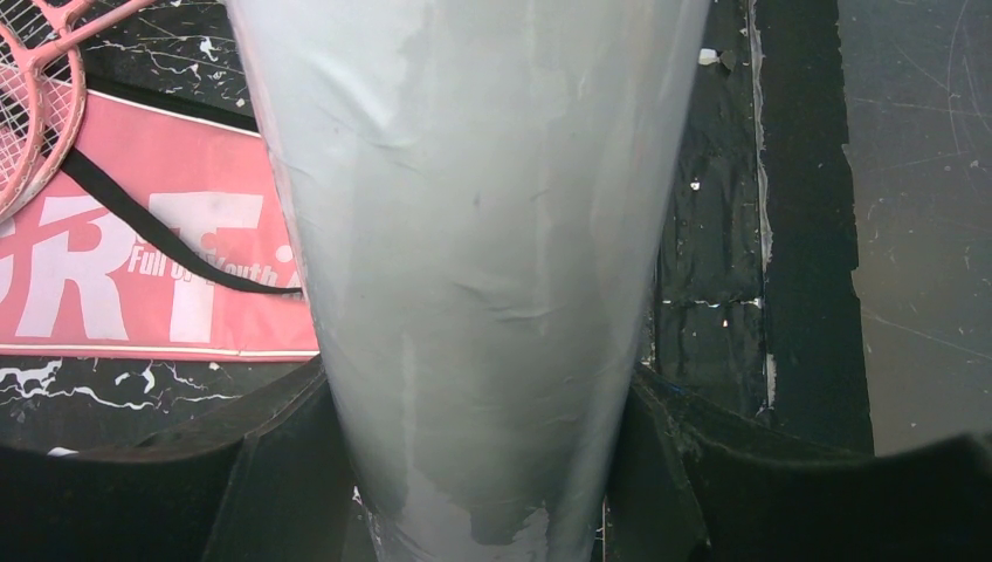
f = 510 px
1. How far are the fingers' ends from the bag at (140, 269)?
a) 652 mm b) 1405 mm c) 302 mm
c
